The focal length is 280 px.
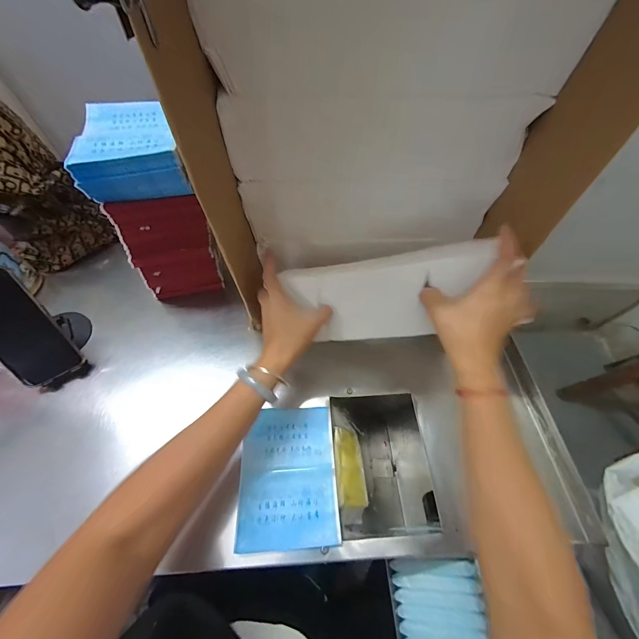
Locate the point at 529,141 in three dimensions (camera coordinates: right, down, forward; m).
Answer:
(0.254, -0.216, 0.345)

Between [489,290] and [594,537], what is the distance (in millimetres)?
335

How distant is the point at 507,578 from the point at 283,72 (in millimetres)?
516

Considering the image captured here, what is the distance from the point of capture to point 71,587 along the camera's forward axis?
0.204m

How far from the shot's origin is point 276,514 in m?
0.353

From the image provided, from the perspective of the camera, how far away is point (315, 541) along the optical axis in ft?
1.111

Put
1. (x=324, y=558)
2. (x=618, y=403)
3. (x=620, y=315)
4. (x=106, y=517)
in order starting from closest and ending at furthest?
(x=106, y=517) → (x=324, y=558) → (x=618, y=403) → (x=620, y=315)

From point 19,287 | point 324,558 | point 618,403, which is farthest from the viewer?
point 618,403

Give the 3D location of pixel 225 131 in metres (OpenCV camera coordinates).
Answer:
(-0.108, -0.215, 0.326)

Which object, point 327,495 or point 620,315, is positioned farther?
point 620,315

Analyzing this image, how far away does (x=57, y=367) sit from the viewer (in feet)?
1.399

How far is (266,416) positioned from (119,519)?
0.202 metres

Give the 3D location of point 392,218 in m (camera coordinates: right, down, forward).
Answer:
(0.105, -0.146, 0.411)

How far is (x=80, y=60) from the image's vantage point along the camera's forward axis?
665mm

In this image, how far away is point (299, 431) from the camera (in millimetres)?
408

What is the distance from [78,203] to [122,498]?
55.0 centimetres

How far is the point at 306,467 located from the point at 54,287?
23.00 inches

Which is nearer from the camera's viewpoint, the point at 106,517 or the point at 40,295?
the point at 106,517

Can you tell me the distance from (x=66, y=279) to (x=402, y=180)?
0.647 metres

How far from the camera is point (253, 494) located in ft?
1.190

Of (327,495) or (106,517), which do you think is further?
(327,495)

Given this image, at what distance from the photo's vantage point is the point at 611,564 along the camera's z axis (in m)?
0.494

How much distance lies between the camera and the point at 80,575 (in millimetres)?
209
